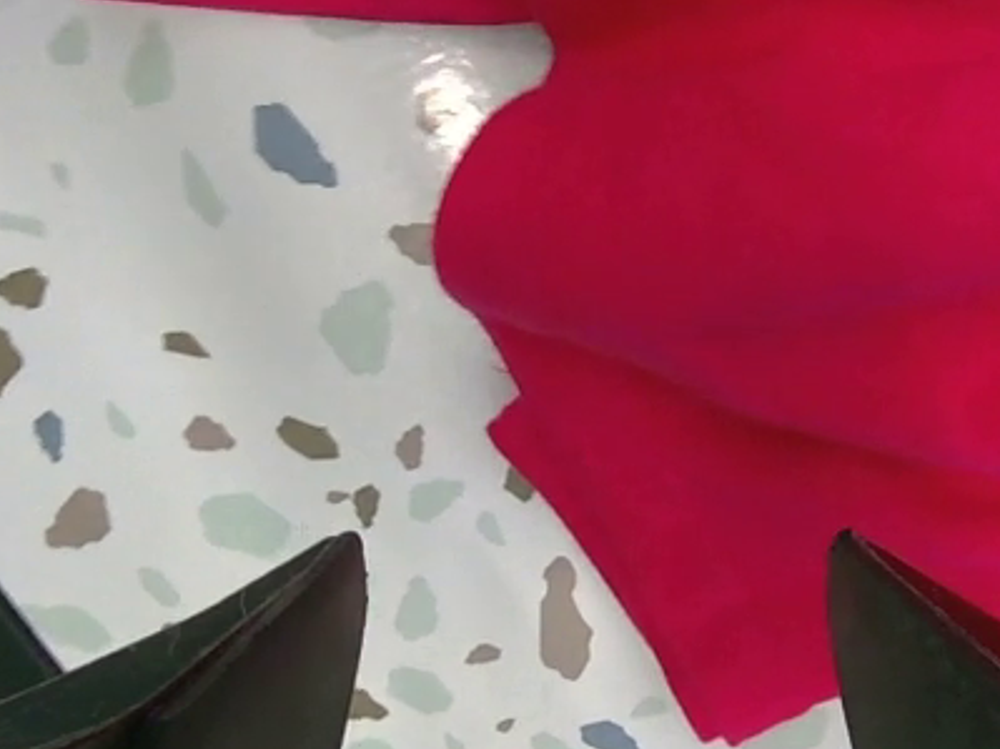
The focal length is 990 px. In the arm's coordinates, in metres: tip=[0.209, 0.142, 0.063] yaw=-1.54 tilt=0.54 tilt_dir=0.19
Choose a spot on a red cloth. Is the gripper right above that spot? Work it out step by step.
Red cloth: at (928, 206)
Where the gripper would land: (619, 442)
Gap right in the picture ~ 0.049 m
Gap up in the picture ~ 0.051 m
Picture right, in the arm's axes = (cos(yaw), sin(yaw)) = (cos(-1.54), sin(-1.54)) = (0.031, -1.000)
Picture up, in the arm's axes = (-sin(yaw), cos(yaw)) = (1.000, 0.031)
Move = gap right * picture right + gap up * picture up = 0.049 * (0.031, -1.000) + 0.051 * (1.000, 0.031) = (0.053, -0.047) m
New position = tip + move = (0.209, 0.142) + (0.053, -0.047) = (0.262, 0.095) m
Length of the move = sqrt(0.053**2 + (-0.047)**2) = 0.071 m
Lined up (within 0.02 m)? 0.071 >= 0.02, so no
